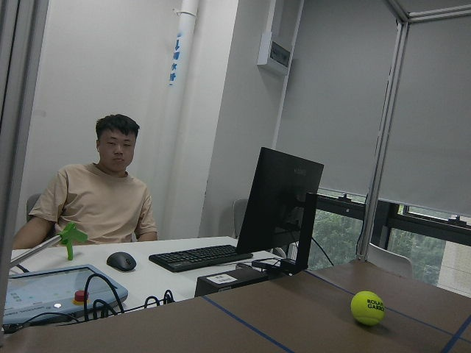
Is the ball at [366, 305] more than 3 cm in width?
Answer: Yes.
Guess how far the ball at [366, 305] is from the lens. Measure in centimeters. A rough figure will do.
Answer: The distance between the lens and the ball at [366, 305] is 70 cm.
